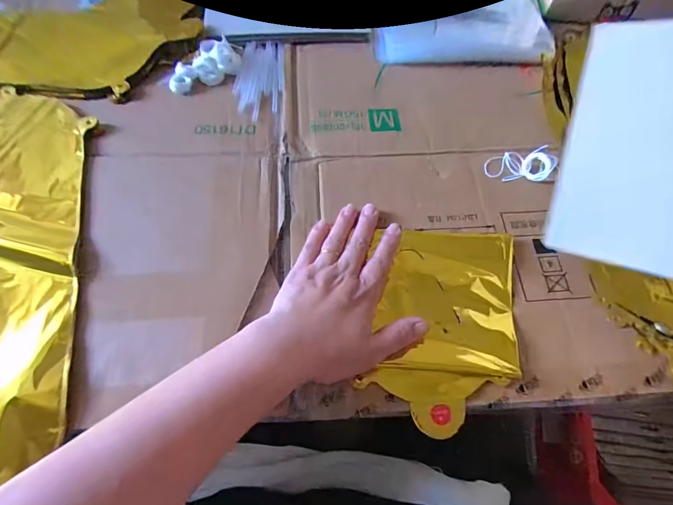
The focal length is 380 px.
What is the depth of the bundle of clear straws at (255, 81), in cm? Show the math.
Edges: (270, 42), (253, 120)
Actual span ≈ 9.3 cm
Span in the image = √((270 - 253)² + (120 - 42)²) = 80 px
Distance = focal length · actual span / span in the image = 380 · 9.3 / 80 = 44.2 cm
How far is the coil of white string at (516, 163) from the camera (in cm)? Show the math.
Edges: (483, 172), (558, 160)
Actual span ≈ 7.6 cm
Span in the image = √((558 - 483)² + (172 - 160)²) = 76 px
Distance = focal length · actual span / span in the image = 380 · 7.6 / 76 = 38.0 cm
